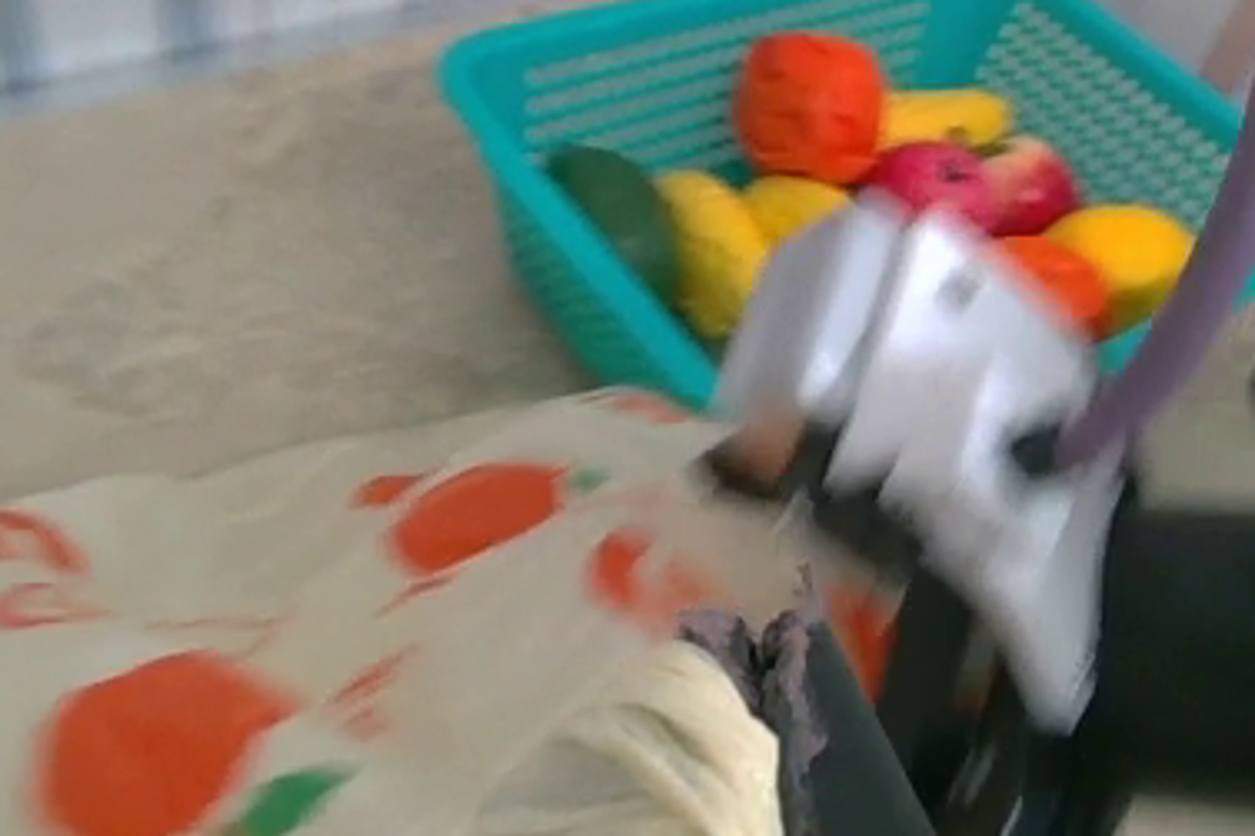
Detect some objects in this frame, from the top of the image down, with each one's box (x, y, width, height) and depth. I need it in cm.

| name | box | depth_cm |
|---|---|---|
| orange fruit | [732, 30, 153, 157] | 58.9 |
| yellow fruit | [879, 90, 133, 57] | 67.9 |
| red apple | [982, 137, 103, 99] | 64.7 |
| red apple | [866, 143, 129, 87] | 61.0 |
| green avocado | [546, 147, 133, 156] | 55.2 |
| yellow fruit | [656, 170, 113, 170] | 56.4 |
| yellow fruit | [742, 177, 107, 69] | 59.3 |
| yellow fruit | [1045, 207, 150, 123] | 60.4 |
| orange fruit | [995, 236, 117, 104] | 56.8 |

